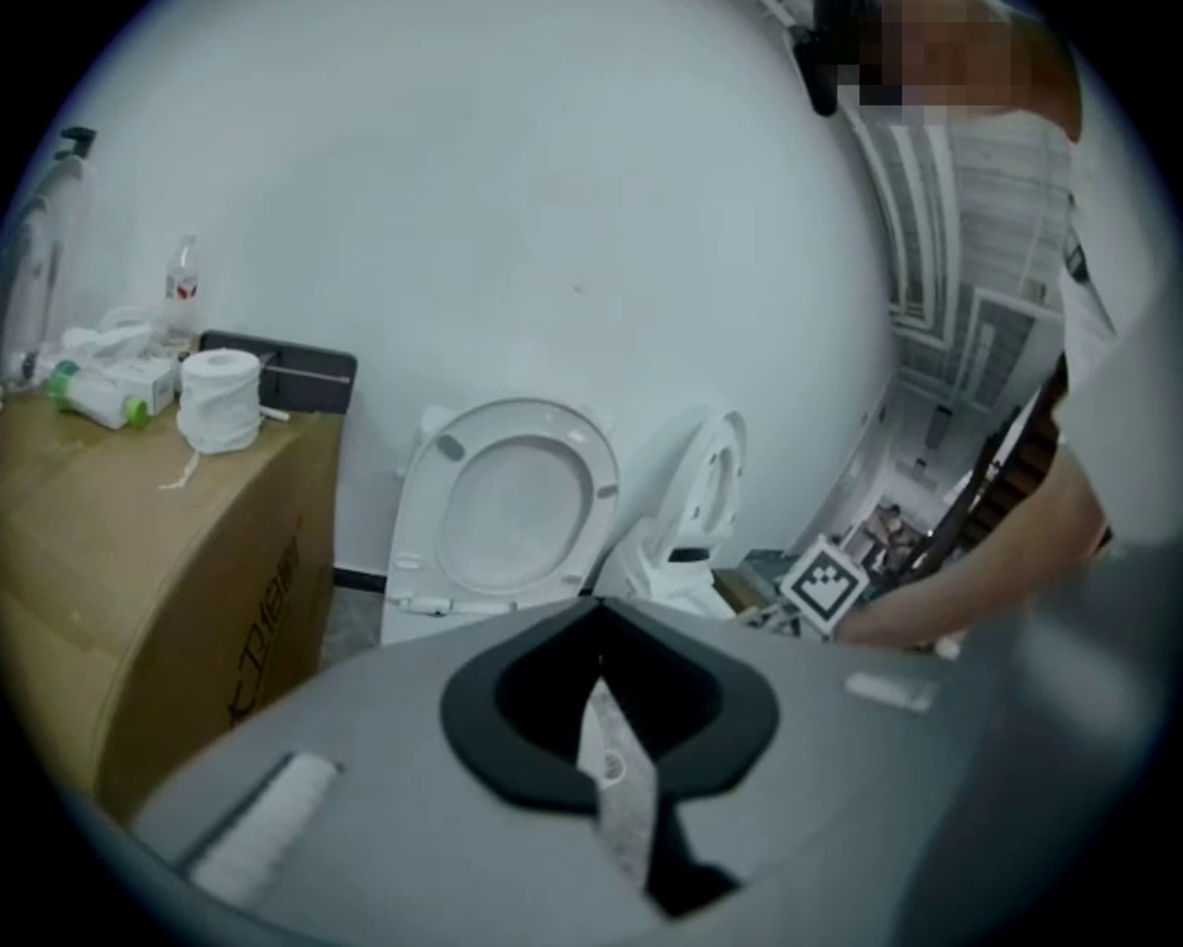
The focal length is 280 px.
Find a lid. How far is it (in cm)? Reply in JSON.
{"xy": [699, 504], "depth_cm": 82.2}
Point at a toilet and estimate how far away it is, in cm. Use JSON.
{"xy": [511, 489], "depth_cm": 42.8}
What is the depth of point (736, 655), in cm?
6.2
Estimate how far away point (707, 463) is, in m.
0.836
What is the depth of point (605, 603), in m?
0.099
